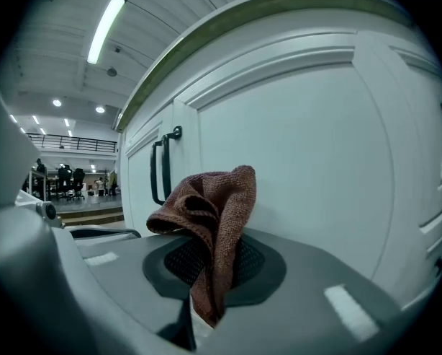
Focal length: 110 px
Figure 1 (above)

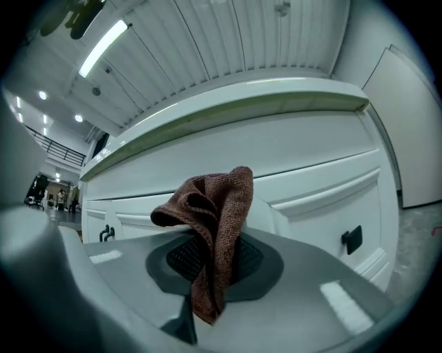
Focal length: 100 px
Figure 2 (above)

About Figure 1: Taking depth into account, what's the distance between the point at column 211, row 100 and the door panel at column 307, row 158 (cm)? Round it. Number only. 12
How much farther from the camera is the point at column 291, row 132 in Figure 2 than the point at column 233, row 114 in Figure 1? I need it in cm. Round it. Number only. 3
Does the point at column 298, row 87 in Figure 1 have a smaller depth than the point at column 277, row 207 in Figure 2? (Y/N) Y
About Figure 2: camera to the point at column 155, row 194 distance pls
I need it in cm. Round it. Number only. 16
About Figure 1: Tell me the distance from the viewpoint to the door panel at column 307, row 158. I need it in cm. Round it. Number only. 7
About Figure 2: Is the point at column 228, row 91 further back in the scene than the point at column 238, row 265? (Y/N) Y
